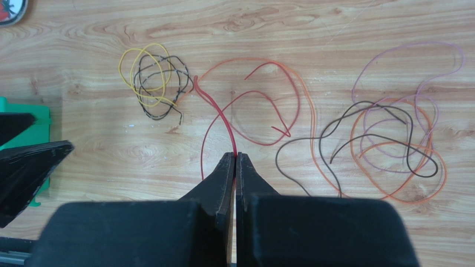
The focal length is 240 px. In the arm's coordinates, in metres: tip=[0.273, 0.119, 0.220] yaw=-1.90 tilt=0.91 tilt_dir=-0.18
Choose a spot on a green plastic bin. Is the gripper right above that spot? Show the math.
Green plastic bin: pixel (35, 135)
Going straight down, the gripper lands at: (261, 146)
Error right in the picture ≈ -0.374 m
Error up in the picture ≈ 0.018 m
Picture right, in the arm's axes = (cos(yaw), sin(yaw)) = (cos(-1.90), sin(-1.90)) = (-0.323, -0.946)
Picture up, in the arm's axes = (-sin(yaw), cos(yaw)) = (0.946, -0.323)
Move = error right × picture right + error up × picture up = -0.374 × (-0.323, -0.946) + 0.018 × (0.946, -0.323) = (0.138, 0.348) m
New position = tip + move = (0.273, 0.119) + (0.138, 0.348) = (0.411, 0.467) m
Distance to move = √(0.138² + 0.348²) = 0.374 m
Lined up (within 0.02 m)? 0.374 ≥ 0.02, so no
